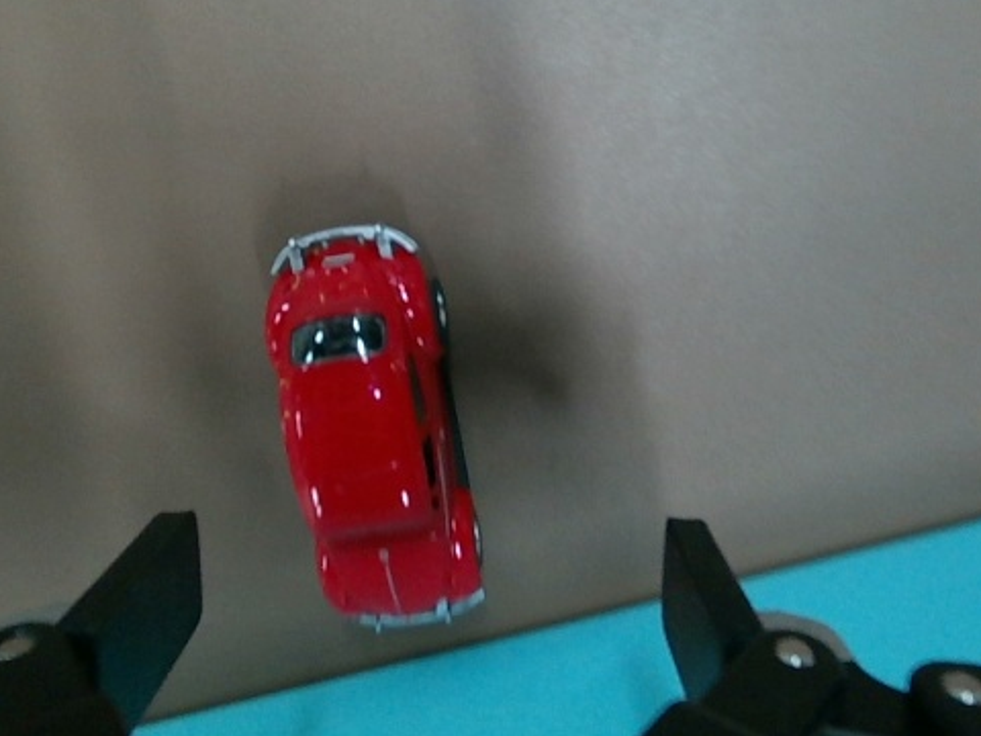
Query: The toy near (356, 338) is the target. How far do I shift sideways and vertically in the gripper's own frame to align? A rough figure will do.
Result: It's 0.02 m left and 0.03 m up.
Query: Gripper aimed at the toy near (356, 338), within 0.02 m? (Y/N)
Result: N
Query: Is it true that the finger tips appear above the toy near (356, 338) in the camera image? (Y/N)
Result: N.
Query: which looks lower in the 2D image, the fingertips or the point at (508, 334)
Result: The fingertips are lower in the 2D image.
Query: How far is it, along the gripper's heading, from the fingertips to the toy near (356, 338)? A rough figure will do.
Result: About 0.03 m along the axis.
